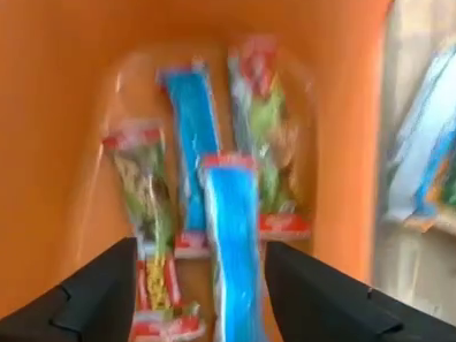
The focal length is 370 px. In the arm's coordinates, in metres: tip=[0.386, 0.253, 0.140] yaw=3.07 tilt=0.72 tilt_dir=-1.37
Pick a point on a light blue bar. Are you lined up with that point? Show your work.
Light blue bar: at (235, 260)
Going straight down, the gripper lands at: (237, 289)
Offset right in the picture ≈ 0.000 m
Offset up in the picture ≈ 0.014 m
Picture right, in the arm's axes = (cos(yaw), sin(yaw)) = (cos(3.07), sin(3.07)) = (-0.997, 0.072)
Picture up, in the arm's axes = (-sin(yaw), cos(yaw)) = (-0.072, -0.997)
Move = offset right · picture right + offset up · picture up = 0.000 · (-0.997, 0.072) + 0.014 · (-0.072, -0.997) = (-0.001, -0.014) m
New position = tip + move = (0.386, 0.253) + (-0.001, -0.014) = (0.385, 0.239) m
Length of the move = √((-0.001)² + (-0.014)²) = 0.014 m
Lined up (within 0.02 m)? 0.014 < 0.02, so yes
